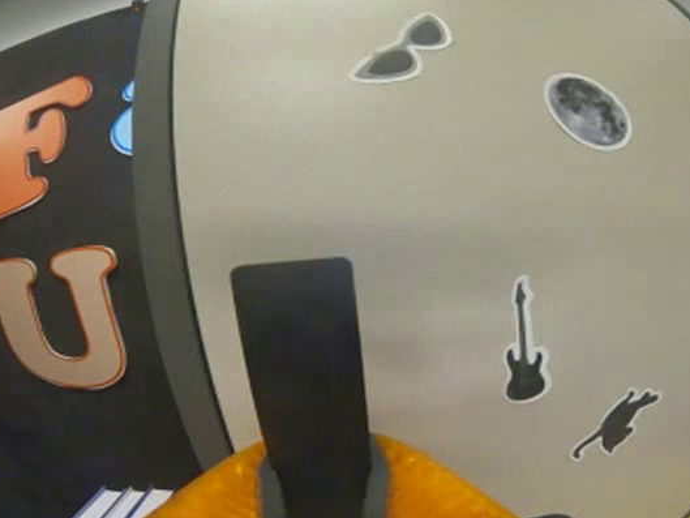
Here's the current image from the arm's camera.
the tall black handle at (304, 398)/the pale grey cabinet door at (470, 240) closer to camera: The tall black handle
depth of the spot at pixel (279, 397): 11.8 centimetres
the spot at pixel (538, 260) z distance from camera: 18.7 centimetres
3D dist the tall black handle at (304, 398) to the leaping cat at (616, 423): 19.6 centimetres
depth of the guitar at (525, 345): 18.7 centimetres
